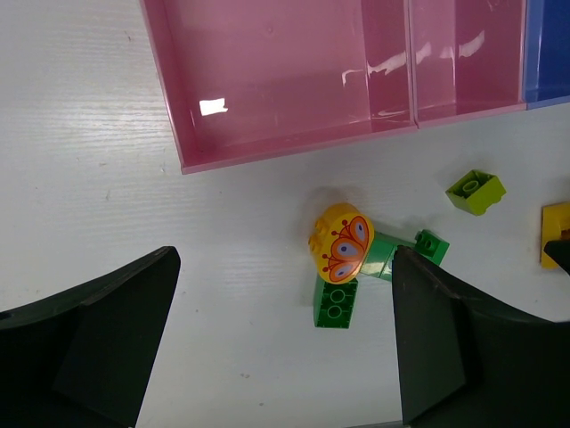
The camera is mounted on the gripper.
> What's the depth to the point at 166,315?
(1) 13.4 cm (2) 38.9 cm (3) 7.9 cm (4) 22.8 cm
1
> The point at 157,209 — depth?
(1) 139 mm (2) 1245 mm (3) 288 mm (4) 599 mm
3
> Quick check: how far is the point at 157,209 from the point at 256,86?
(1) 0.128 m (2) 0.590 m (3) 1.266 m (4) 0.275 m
1
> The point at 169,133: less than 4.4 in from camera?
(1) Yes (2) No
2
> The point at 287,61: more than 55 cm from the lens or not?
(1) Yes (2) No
2
